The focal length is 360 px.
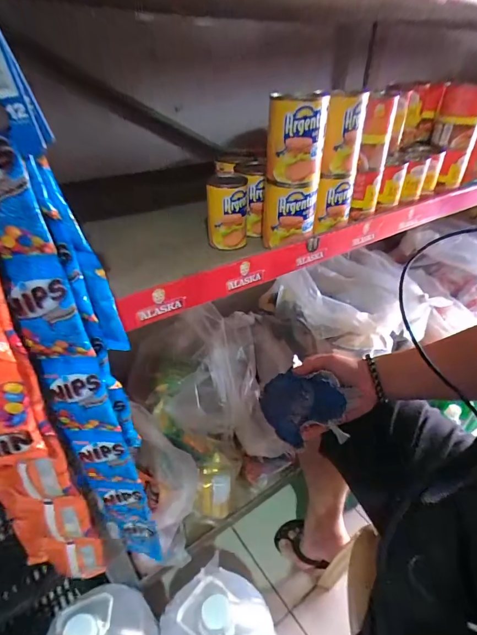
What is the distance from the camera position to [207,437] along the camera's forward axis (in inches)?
28.19

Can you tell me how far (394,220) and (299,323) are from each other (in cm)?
35.2

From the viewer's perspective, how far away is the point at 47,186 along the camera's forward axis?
239 mm

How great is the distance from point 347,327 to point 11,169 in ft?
2.270

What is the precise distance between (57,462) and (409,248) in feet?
3.857

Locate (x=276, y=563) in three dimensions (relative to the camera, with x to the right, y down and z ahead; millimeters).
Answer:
(94, 605, 891)

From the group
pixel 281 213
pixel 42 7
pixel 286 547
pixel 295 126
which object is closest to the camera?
pixel 295 126

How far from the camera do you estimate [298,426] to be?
54.5cm

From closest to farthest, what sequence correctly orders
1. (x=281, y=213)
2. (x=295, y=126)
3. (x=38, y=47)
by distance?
1. (x=295, y=126)
2. (x=281, y=213)
3. (x=38, y=47)

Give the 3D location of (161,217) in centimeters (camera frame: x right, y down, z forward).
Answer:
(-12.7, -16.5, 59.5)

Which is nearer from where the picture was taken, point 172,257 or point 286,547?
point 172,257

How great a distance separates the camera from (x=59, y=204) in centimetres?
24.6

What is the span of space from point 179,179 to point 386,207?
45.8 cm

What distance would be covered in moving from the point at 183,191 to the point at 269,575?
938 mm

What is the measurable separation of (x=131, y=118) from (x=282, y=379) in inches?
22.54

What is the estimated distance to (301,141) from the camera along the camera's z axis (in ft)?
1.329

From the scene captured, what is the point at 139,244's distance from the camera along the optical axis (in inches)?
23.18

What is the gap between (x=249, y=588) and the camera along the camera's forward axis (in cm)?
58.8

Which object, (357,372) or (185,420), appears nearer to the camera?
(357,372)

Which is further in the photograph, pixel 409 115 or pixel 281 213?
pixel 409 115

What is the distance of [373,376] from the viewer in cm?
53.3

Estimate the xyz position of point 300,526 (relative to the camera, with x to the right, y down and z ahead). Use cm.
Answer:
(16.4, 55.3, 95.7)

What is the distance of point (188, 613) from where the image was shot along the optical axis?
0.519 meters
